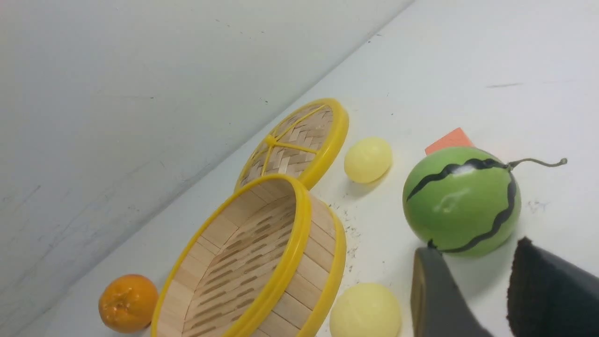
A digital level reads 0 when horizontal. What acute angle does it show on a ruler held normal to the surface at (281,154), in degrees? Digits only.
76
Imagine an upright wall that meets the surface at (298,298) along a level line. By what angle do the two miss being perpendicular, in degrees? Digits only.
89
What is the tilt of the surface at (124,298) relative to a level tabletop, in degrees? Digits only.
51
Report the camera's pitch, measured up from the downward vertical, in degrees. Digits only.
65
